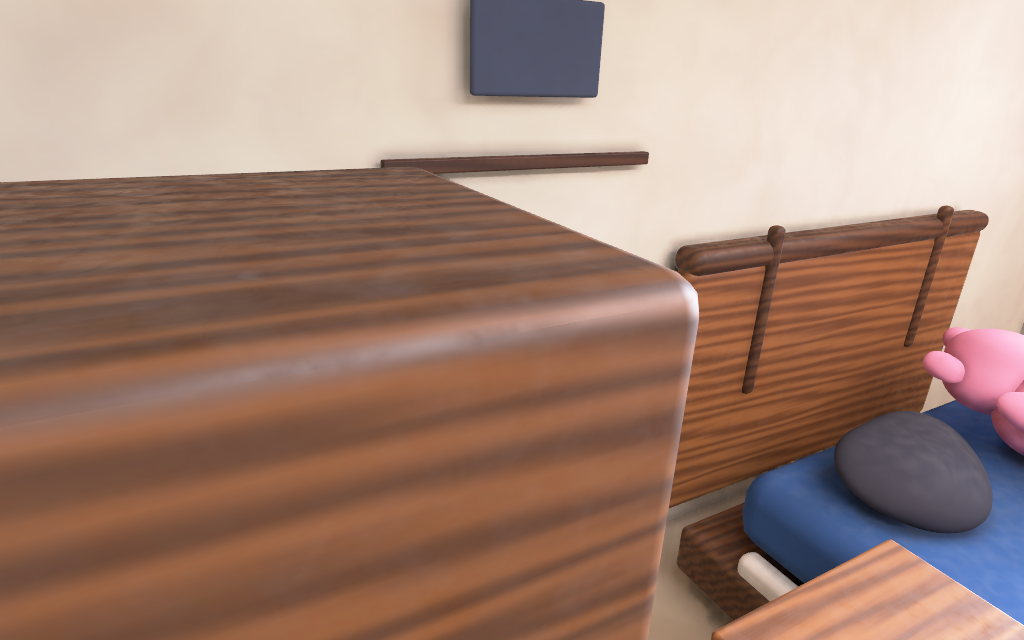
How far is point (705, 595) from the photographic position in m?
2.118

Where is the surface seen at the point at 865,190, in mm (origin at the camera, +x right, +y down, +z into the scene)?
(1366, -500, 2335)

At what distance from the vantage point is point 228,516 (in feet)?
0.933

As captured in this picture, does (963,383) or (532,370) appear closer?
(532,370)

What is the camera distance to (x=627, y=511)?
42.9 centimetres

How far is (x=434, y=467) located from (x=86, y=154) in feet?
3.876

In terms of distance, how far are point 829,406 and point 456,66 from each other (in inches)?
81.22

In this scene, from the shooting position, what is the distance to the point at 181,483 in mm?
268

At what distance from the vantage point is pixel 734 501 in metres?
2.600

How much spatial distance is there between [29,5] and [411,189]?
2.990ft

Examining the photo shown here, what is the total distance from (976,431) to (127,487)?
2614mm

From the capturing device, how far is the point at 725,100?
1845 mm

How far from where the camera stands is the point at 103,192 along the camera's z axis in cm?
57.6

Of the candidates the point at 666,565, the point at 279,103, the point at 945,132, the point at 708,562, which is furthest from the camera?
the point at 945,132

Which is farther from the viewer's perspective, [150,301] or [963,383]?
[963,383]

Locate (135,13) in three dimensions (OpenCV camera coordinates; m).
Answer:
(-0.689, -0.561, 1.107)

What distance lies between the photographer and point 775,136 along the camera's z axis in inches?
78.75

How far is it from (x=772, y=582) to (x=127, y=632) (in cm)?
187.4

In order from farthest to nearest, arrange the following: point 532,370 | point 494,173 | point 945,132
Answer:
point 945,132 > point 494,173 > point 532,370

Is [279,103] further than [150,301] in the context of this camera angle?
Yes

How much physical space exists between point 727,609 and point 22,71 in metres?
2.228

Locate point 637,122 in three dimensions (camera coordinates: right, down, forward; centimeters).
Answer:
(35.7, -56.2, 171.8)

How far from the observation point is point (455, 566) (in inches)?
14.44
